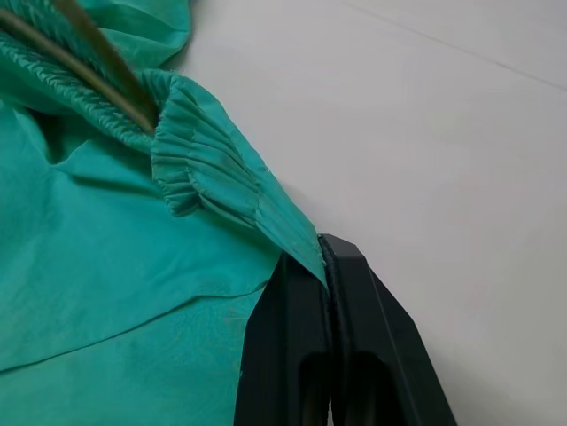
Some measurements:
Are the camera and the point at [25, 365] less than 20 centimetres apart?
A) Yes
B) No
A

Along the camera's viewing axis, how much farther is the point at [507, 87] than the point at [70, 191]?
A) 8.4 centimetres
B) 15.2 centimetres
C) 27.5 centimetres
A

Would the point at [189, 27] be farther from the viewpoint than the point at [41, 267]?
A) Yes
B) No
A

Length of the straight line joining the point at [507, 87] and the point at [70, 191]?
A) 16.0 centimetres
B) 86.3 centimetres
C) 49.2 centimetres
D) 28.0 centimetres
D

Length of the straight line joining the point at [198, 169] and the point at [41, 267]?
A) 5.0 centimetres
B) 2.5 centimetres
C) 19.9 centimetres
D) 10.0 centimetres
D

